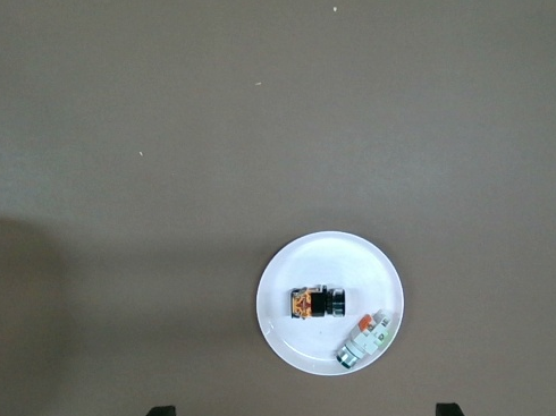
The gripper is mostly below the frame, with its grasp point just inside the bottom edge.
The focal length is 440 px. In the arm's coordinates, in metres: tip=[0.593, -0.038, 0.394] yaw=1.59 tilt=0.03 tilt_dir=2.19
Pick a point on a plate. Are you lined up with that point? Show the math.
Plate: pixel (333, 263)
Spot straight below the gripper: (315, 270)
Gap right in the picture ~ 0.023 m
Gap up in the picture ~ 0.009 m
Picture right, in the arm's axes = (cos(yaw), sin(yaw)) = (cos(1.59), sin(1.59)) = (-0.019, 1.000)
Picture up, in the arm's axes = (-sin(yaw), cos(yaw)) = (-1.000, -0.019)
Move = gap right * picture right + gap up * picture up = 0.023 * (-0.019, 1.000) + 0.009 * (-1.000, -0.019) = (-0.009, 0.023) m
Target = tip + move = (0.593, -0.038) + (-0.009, 0.023) = (0.584, -0.015) m
Distance to move = sqrt((-0.009)**2 + 0.023**2) = 0.025 m
Lined up (within 0.02 m)? 0.025 >= 0.02, so no
